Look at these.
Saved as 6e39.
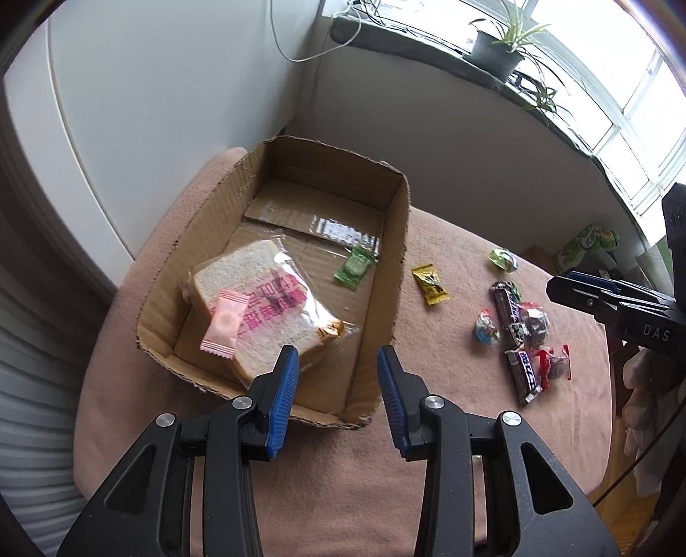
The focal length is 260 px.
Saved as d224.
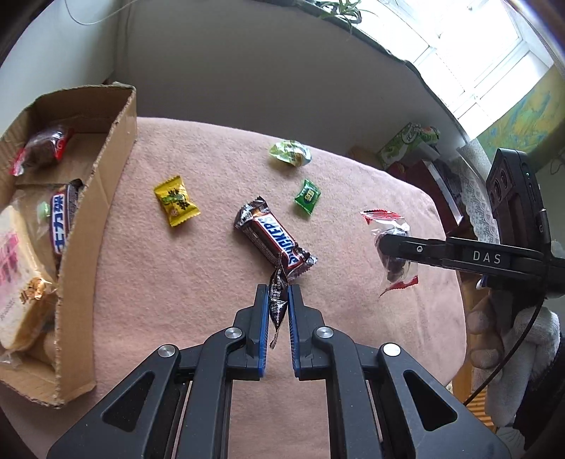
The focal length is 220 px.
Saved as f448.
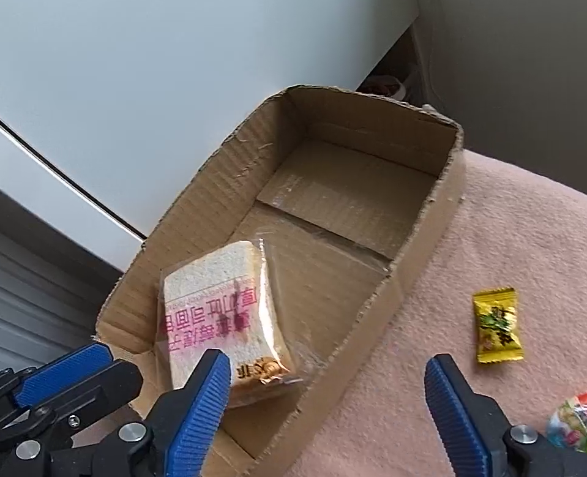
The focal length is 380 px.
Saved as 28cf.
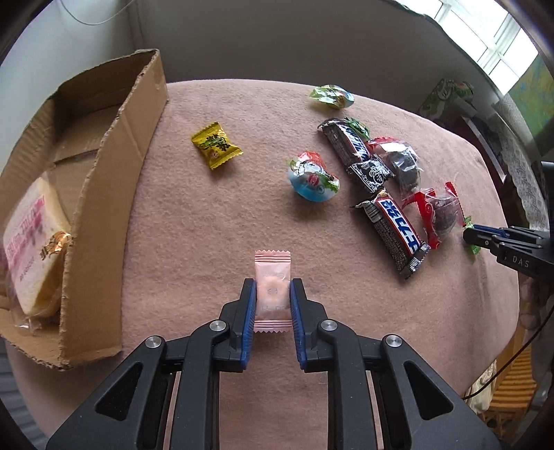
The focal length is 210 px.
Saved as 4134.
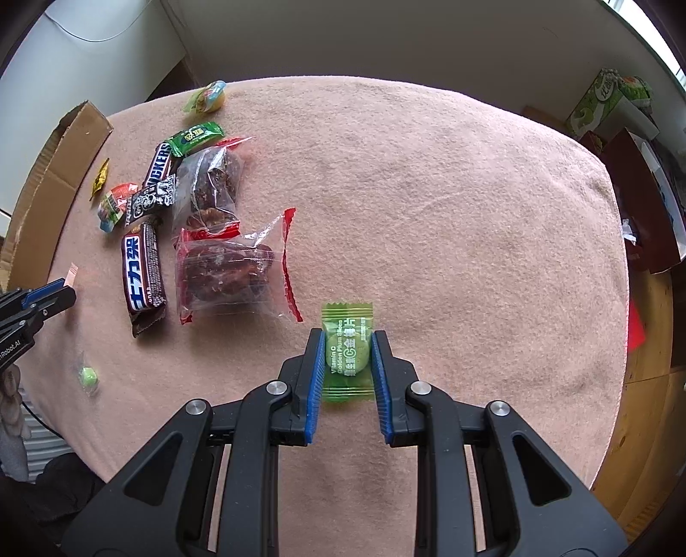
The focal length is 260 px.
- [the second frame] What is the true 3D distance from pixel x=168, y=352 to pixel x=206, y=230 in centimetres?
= 13.0
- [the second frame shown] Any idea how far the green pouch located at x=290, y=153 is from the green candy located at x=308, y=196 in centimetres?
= 5.7
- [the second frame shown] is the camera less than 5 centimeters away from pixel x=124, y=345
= nope
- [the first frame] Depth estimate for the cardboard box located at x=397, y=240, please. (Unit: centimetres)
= 24.0
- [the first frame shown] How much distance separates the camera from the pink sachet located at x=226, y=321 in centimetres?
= 16.4
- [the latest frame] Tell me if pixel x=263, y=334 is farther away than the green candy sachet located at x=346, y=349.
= yep
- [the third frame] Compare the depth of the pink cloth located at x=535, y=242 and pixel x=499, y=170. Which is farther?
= pixel x=499, y=170
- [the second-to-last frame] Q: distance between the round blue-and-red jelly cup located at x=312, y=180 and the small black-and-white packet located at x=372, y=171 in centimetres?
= 5.5
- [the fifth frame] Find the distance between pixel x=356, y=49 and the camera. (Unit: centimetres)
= 46.8
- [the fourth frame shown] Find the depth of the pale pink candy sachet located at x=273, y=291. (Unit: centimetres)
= 11.8
